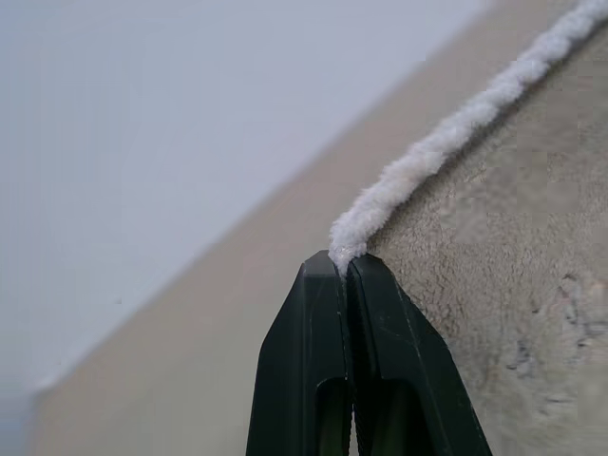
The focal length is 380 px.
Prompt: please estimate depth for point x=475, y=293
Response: Somewhere near 9.8 centimeters.

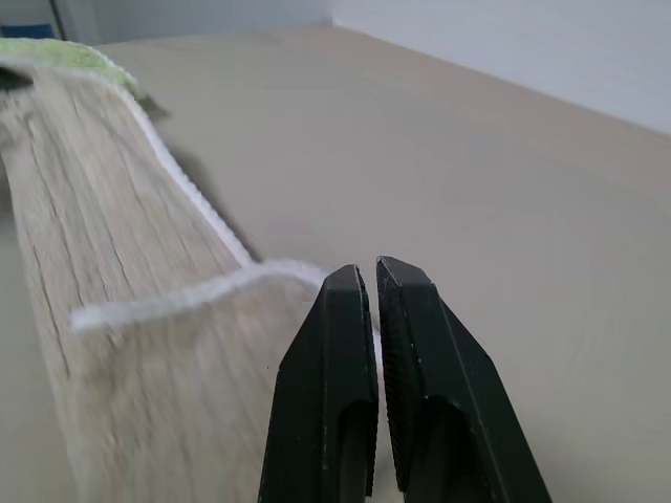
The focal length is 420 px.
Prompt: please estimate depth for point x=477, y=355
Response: Somewhere near 6.7 centimeters.

